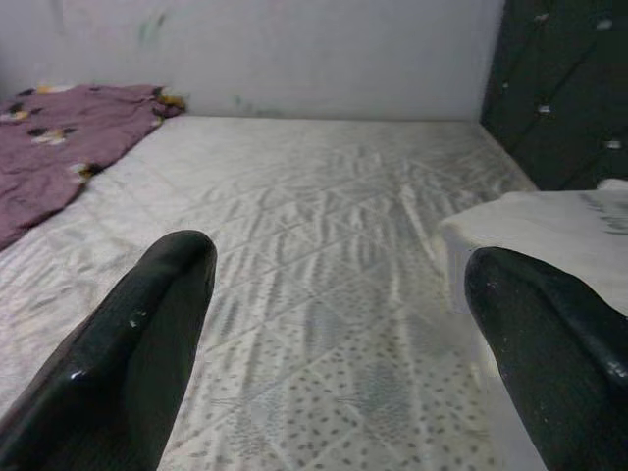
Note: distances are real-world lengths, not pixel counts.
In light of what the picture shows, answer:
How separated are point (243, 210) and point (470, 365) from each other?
53.6 cm

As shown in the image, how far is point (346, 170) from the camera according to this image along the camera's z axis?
1029 mm

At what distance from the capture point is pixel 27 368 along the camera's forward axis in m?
0.518

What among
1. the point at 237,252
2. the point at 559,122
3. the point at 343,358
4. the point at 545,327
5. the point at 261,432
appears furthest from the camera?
the point at 559,122

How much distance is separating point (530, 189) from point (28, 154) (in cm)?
128.4

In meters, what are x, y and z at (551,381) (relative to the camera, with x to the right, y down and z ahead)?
(0.041, 0.025, 0.070)

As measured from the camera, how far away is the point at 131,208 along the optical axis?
86.8cm

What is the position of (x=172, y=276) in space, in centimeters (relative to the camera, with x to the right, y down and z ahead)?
(-2.7, 0.8, 7.6)

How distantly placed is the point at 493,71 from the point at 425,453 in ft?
3.808

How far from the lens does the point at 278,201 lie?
2.928 feet

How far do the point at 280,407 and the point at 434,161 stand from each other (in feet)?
2.647

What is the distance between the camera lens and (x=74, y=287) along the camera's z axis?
65.0cm

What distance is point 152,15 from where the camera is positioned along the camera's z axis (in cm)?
128.8

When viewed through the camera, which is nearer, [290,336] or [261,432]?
[261,432]

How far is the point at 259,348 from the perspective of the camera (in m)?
0.544

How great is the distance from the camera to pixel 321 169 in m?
1.035

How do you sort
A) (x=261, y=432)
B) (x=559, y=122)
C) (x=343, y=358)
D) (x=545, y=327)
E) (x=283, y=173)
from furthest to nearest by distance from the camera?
1. (x=283, y=173)
2. (x=559, y=122)
3. (x=343, y=358)
4. (x=261, y=432)
5. (x=545, y=327)

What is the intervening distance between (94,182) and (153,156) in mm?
182

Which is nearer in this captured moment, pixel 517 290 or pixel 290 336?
pixel 517 290

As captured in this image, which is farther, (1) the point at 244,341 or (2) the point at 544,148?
(2) the point at 544,148

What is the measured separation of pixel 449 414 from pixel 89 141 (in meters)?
1.156

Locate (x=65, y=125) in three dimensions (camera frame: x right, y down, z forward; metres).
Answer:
(-0.783, -0.343, 1.240)

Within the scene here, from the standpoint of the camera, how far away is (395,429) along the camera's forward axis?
452 millimetres
